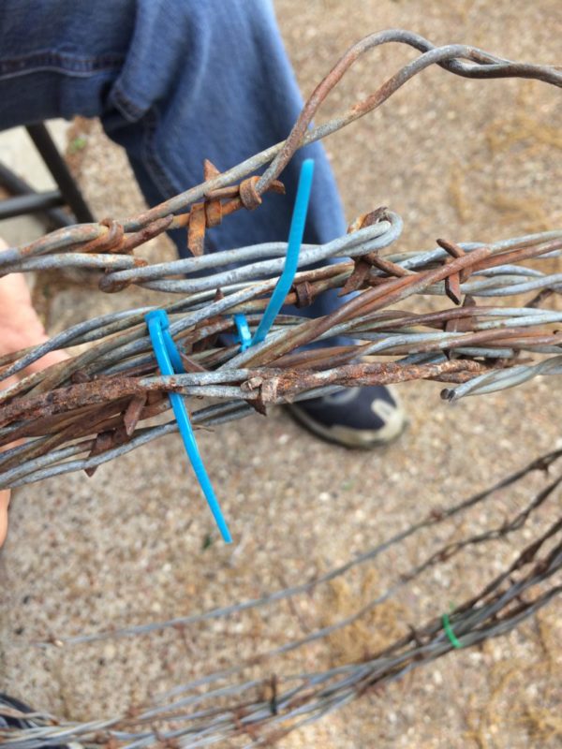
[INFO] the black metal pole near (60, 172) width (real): 2cm.
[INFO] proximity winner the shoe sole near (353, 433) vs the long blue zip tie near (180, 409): The long blue zip tie.
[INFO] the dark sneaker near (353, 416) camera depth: 117cm.
